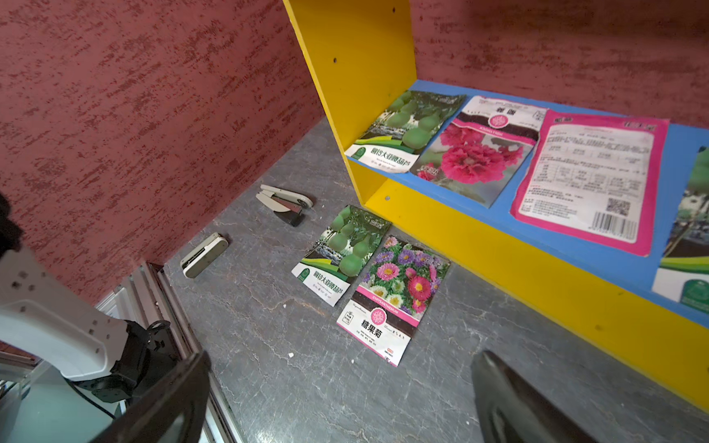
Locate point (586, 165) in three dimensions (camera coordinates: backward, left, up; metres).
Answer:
(-0.319, -0.253, 0.057)

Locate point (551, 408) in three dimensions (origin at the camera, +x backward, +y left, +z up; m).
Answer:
(-0.075, -0.049, -0.044)

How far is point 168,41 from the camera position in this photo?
1.716 feet

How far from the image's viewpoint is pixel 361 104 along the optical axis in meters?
0.437

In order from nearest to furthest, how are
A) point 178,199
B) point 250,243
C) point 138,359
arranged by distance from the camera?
point 138,359
point 250,243
point 178,199

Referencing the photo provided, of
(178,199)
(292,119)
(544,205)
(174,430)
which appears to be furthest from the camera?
(292,119)

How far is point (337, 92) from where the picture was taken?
0.393 metres

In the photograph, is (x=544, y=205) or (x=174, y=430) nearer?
(x=174, y=430)

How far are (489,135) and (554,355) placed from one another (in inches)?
10.52

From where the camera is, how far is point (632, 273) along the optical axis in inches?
10.14

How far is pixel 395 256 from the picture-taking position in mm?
488

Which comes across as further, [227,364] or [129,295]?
[129,295]

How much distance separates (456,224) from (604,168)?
204mm

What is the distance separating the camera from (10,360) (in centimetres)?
53.5

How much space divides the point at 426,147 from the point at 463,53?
29.6cm

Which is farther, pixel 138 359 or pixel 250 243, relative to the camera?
pixel 250 243

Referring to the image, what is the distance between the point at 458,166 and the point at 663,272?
7.85 inches

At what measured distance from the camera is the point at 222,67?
2.008ft

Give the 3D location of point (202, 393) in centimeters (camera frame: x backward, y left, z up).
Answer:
(-9.0, 5.0, -5.3)

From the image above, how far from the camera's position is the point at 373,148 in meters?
0.433

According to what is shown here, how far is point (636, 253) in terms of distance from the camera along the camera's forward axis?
26.4cm

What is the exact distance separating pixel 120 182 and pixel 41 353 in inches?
15.65

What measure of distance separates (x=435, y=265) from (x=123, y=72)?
664mm
